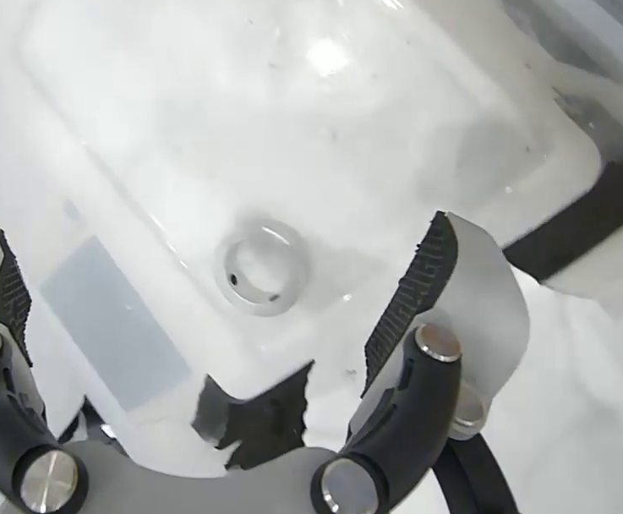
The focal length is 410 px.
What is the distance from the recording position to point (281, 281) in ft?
0.733

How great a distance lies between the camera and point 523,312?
9.7cm

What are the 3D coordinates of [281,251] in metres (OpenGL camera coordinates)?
(-0.018, 0.001, -0.218)

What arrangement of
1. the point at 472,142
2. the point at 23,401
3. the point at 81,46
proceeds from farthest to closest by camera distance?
the point at 81,46
the point at 472,142
the point at 23,401

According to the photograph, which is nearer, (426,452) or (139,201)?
(426,452)

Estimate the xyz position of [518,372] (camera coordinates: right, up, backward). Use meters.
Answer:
(0.091, -0.052, -0.211)

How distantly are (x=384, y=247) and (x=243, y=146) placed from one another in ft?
0.288

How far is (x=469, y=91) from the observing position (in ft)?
0.589

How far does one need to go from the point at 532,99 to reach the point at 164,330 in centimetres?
23.9

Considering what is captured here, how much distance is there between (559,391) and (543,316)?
0.119 ft

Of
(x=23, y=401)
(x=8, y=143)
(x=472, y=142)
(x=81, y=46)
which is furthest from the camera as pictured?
(x=8, y=143)

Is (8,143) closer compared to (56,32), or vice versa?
(56,32)

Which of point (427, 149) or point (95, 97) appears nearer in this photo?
point (427, 149)

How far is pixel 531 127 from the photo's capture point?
178mm

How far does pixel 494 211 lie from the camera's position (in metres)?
0.192

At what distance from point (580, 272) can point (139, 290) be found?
238 millimetres

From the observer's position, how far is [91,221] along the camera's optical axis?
26.3 centimetres

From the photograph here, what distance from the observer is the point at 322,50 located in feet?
0.617

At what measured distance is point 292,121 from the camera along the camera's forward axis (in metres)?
0.202

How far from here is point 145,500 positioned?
60 millimetres

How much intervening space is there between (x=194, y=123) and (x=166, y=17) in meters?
0.060

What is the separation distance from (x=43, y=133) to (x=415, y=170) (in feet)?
0.806

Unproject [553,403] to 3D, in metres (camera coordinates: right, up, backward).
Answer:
(0.105, -0.065, -0.211)
